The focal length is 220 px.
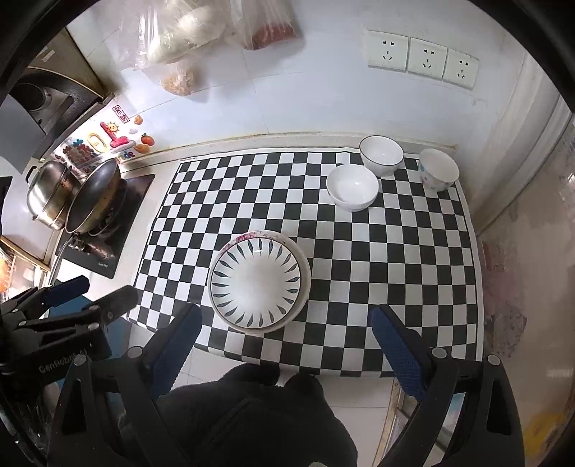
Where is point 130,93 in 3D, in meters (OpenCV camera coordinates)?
(-0.489, -0.464, 0.417)

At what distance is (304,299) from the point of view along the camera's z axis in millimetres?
403

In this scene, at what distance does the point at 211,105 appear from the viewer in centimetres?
49.8

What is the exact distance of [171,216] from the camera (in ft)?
1.916

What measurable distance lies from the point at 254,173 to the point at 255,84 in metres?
0.251

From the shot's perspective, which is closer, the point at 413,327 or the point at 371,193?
the point at 413,327

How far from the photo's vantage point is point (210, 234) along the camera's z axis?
0.534 m

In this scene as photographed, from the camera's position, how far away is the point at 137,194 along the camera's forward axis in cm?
66.7

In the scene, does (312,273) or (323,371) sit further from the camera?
(312,273)

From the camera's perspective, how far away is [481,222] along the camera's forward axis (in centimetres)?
47.8

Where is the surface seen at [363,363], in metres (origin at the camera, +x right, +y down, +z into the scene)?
(0.136, 0.221, 0.366)

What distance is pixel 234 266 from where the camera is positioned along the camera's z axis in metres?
0.460

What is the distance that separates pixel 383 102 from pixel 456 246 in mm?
393

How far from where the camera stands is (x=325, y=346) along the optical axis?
1.285ft

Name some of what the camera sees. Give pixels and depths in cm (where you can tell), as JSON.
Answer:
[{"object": "wok", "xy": [95, 195]}, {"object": "checkered mat", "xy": [377, 259], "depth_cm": 44.6}, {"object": "blue-leaf plate", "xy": [256, 279], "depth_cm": 44.9}, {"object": "dark-rimmed bowl", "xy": [381, 150], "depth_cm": 54.8}, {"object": "white stacked bowl", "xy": [352, 186], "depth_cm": 50.8}, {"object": "dotted bowl", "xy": [438, 168], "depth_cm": 47.8}]

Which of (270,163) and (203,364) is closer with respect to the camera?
(270,163)

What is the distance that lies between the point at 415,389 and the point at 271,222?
0.479m

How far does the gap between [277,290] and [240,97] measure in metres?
0.489
